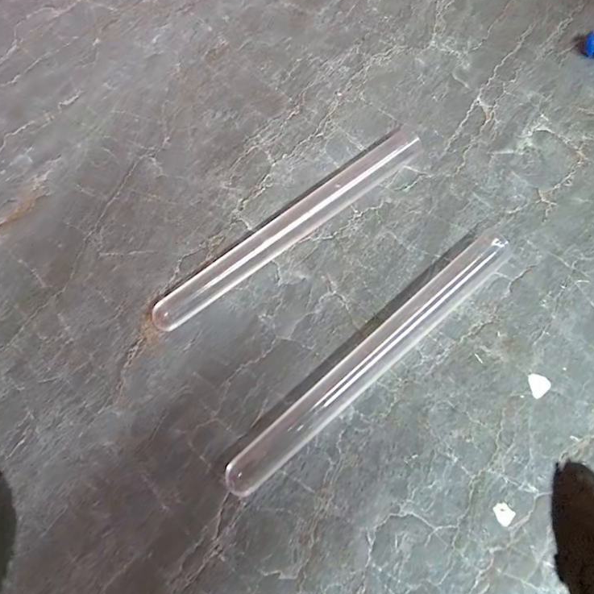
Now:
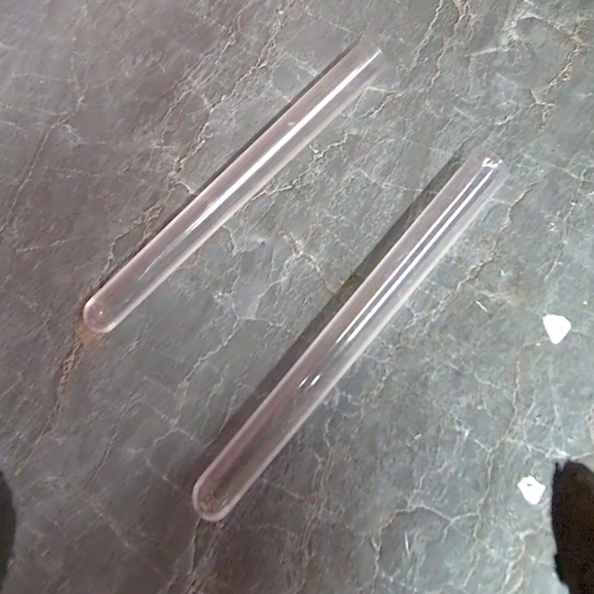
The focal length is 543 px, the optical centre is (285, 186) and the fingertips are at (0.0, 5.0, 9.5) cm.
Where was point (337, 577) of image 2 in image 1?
[335, 561]
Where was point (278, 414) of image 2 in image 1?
[301, 420]
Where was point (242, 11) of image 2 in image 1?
[307, 88]
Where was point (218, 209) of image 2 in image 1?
[270, 246]
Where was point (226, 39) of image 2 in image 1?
[291, 108]
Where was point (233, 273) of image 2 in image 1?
[276, 300]
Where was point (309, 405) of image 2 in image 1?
[327, 417]
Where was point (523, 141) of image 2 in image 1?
[527, 229]
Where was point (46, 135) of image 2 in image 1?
[135, 164]
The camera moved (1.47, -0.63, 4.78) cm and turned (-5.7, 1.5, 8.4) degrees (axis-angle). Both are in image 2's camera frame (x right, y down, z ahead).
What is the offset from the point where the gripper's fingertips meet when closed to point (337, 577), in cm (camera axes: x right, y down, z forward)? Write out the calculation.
Match in image 1: (335, 561)
Lens distortion: small
With the camera's turn undone = (335, 561) rotated by (5.7, -1.5, -8.4) degrees = (365, 476)
Shift in y = 476 - 577 = -101 px
Pixels from centre = 476 - 186 = 290 px
Depth = (focal length * move down - pixels from centre * move ahead) / shift = (543 * (-0.63) - 290 * 4.78) / (-101) = (-342.09 - 1386.2) / (-101) = -1728.29 / (-101) = 17.1 cm
Right of the camera ~ 1.6 cm
Down from the camera ~ 11.6 cm
From the fingertips = (right, down, depth) - fingertips = (1.6, 11.6, 17.1) - (0.0, 5.0, 9.5) = (1.6, 6.6, 7.6) cm
Would closing now pinch that exact spot? no
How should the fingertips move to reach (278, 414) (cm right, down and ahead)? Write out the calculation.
Match in image 1: (301, 420)
Lens distortion: small
With the camera's turn undone = (301, 420) rotated by (5.7, -1.5, -8.4) degrees = (315, 355)
Shift in y = 355 - 414 = -59 px
Pixels from centre = 355 - 186 = 169 px
Depth = (focal length * move down - pixels from centre * move ahead) / shift = (543 * (-0.63) - 169 * 4.78) / (-59) = (-342.09 - 807.82) / (-59) = -1149.91 / (-59) = 19.5 cm
Right of the camera ~ -0.2 cm
Down from the camera ~ 7.7 cm
From the fingertips = (right, down, depth) - fingertips = (-0.2, 7.7, 19.5) - (0.0, 5.0, 9.5) = (-0.2, 2.7, 10.0) cm
Would closing now pinch that exact spot? no
